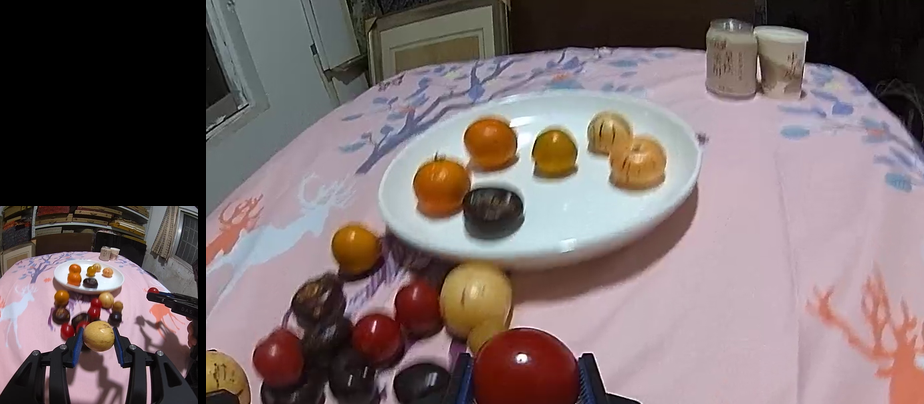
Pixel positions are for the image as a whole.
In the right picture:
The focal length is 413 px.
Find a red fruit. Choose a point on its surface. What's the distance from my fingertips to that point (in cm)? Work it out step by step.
Where the fingertips would meet: pixel (531, 375), depth ≈ 12.9 cm
Red fruit: pixel (526, 388), depth ≈ 10.5 cm
Ahead = object depth − fingertip depth = 10.5 − 12.9 = -2.4 cm
Right of the fingertips ≈ -0.2 cm
Down from the fingertips ≈ -0.3 cm
Straight-line distance = √(ahead² + right² + down²) = √((-2.4)² + (-0.2)² + (-0.3)²) = 2.4 cm
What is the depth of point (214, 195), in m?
1.10
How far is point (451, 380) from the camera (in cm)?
10.6
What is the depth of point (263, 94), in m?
1.20
